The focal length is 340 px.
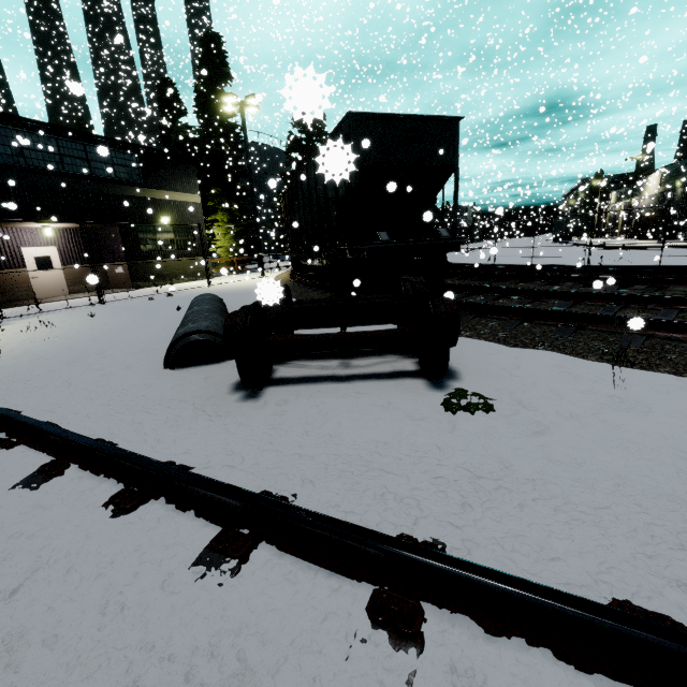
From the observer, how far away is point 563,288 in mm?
9164

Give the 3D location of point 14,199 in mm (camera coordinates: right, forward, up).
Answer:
(-14030, 14648, 6157)

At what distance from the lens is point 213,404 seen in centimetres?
367

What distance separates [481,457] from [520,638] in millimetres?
1338

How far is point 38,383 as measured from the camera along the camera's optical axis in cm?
457

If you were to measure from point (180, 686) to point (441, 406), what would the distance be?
2.66 metres

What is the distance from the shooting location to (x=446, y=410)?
3109 mm

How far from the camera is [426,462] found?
8.00 ft

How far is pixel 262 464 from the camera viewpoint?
2.39 m

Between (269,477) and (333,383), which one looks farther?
(333,383)

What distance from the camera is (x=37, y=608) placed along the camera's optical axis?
1.48m

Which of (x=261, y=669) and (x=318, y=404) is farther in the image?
(x=318, y=404)

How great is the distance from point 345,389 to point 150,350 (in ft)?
13.5

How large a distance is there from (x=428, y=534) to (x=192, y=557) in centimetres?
117

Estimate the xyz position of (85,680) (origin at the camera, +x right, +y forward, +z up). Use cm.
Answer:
(-93, 123, -121)

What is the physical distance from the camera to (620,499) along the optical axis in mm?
2010

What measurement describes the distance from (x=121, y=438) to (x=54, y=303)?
16.7 meters

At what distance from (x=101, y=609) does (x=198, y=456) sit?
43.0 inches

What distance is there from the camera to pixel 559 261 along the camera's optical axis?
17.2 metres

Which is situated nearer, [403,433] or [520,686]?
[520,686]

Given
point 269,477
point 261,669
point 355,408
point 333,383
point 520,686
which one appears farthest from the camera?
point 333,383

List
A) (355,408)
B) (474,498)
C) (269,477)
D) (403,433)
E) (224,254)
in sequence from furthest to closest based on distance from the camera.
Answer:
(224,254) → (355,408) → (403,433) → (269,477) → (474,498)

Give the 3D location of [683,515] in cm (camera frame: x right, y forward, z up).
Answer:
(185, 187, -94)
